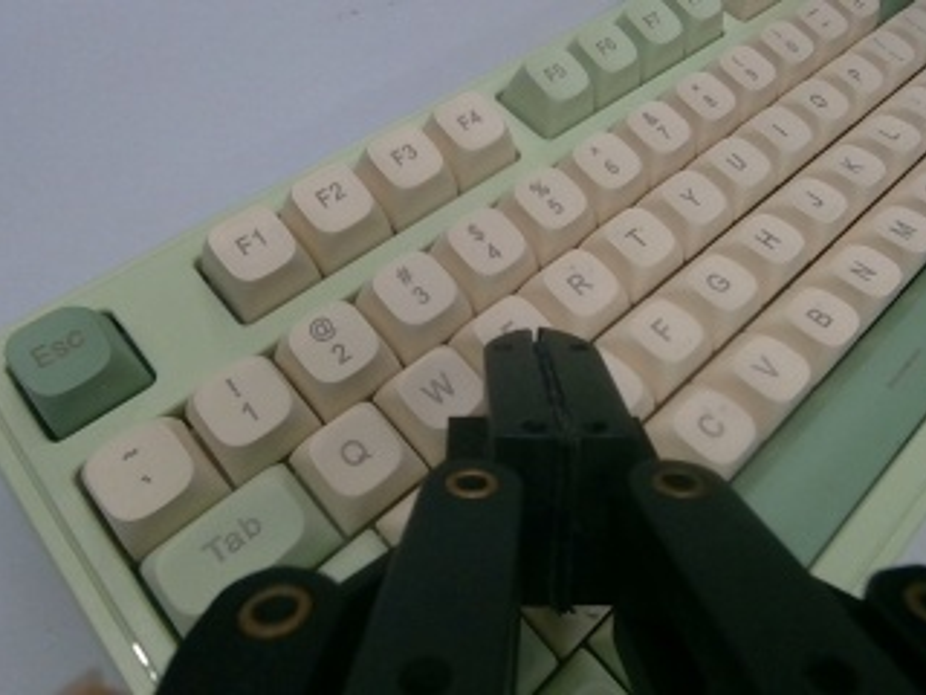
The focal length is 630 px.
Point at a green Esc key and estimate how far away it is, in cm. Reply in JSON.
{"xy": [79, 369], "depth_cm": 10.7}
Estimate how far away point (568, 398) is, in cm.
8.1
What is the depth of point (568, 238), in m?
0.137
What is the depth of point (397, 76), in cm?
21.2
